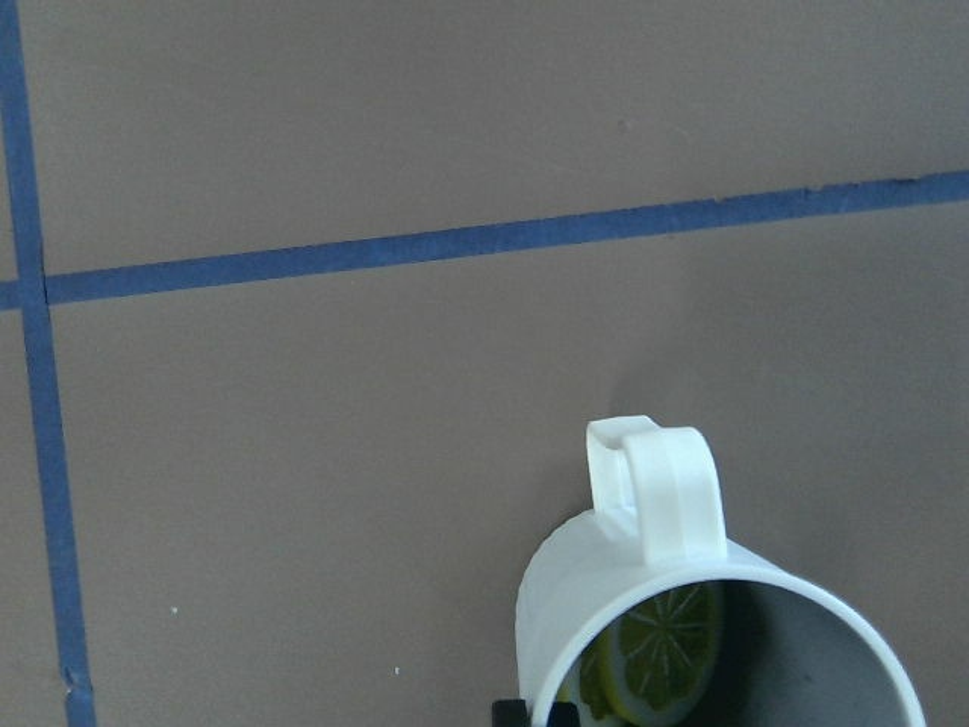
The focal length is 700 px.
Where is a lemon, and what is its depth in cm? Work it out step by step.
Location: (657, 650)
Opposite edges: (597, 666), (718, 650)
Size in pixels = √((718 − 597)² + (666 − 650)²) = 122 px
Physical size ≈ 3.8 cm
Depth = focal length × physical size ÷ size in pixels = 700 × 3.8 ÷ 122 = 21.8 cm
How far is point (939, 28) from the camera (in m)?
0.237
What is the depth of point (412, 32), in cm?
23.9
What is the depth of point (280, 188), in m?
0.240
